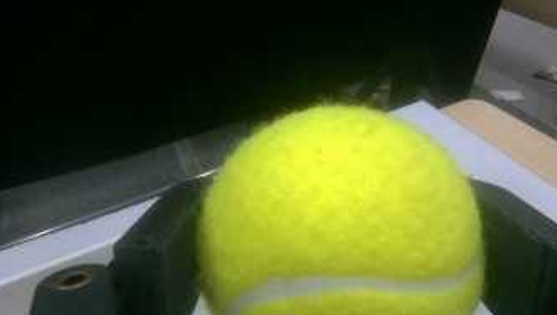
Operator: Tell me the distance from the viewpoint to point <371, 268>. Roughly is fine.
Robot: 6 centimetres
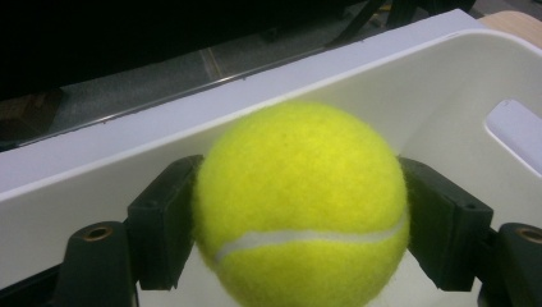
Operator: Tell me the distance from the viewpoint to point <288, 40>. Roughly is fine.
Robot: 133 centimetres
